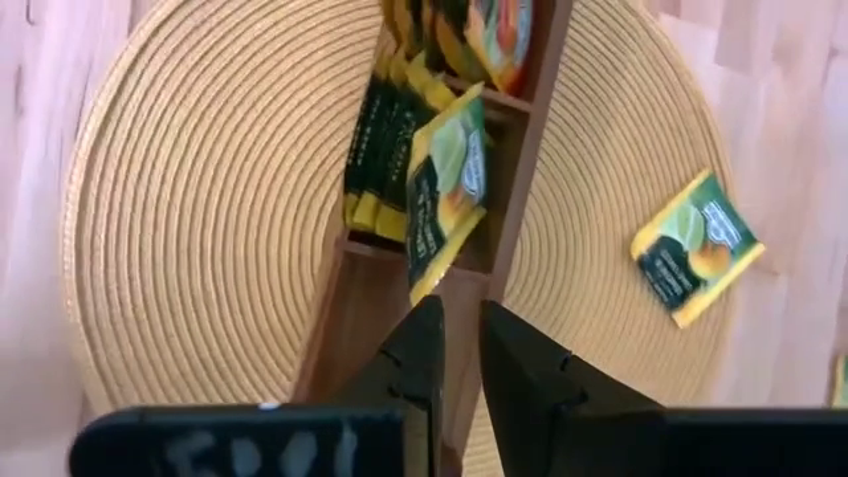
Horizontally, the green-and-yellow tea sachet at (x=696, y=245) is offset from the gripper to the right.
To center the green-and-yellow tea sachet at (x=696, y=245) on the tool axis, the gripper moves 15.1 centimetres right and 3.4 centimetres down.
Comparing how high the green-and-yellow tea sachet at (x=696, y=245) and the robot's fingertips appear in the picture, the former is higher.
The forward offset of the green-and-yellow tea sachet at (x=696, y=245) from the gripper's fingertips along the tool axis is 14.5 centimetres.
